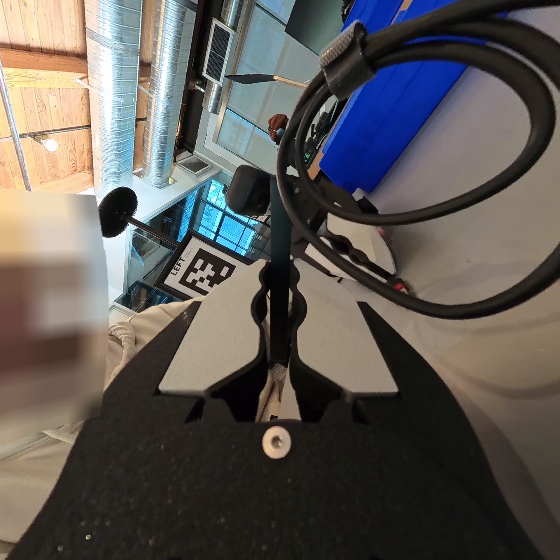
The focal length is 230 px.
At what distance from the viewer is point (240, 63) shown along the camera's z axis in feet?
13.431

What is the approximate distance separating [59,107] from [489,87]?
3.779 metres

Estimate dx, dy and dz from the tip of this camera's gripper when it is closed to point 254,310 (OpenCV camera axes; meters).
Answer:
(-0.009, 0.021, -0.053)

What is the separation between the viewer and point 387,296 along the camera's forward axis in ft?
0.267

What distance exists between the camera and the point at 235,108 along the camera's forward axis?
453.0 centimetres

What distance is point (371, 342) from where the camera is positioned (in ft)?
0.252

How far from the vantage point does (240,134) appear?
4780 millimetres

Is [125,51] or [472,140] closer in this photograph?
[472,140]

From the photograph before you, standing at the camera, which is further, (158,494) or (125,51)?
(125,51)

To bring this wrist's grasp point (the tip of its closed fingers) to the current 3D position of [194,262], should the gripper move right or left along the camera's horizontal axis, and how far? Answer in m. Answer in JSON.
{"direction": "left", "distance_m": 0.309}

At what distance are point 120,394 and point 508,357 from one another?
15.2 centimetres

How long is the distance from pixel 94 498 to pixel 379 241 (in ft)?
0.750

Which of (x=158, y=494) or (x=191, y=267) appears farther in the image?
(x=191, y=267)

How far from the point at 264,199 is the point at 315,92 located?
0.525ft

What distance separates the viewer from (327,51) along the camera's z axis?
2.96 inches

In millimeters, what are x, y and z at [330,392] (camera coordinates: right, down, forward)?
(14, 31, 66)

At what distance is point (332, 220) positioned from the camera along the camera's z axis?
24.6 cm

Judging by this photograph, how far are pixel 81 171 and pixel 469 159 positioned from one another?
4267mm

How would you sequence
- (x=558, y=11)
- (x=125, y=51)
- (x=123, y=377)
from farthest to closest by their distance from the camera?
(x=125, y=51) > (x=558, y=11) > (x=123, y=377)

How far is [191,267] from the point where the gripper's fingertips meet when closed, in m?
0.775

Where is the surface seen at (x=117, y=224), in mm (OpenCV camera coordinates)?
(-1197, -410, 1735)

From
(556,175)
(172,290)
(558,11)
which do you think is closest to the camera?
(556,175)

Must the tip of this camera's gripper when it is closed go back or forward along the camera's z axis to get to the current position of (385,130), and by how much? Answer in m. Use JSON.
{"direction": "forward", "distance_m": 0.199}

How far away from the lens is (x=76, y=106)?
2643mm

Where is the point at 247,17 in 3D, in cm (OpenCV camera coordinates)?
(-51.3, -414.6, 370.9)

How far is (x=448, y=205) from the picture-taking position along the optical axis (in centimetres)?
7.7

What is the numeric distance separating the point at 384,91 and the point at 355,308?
1.196ft
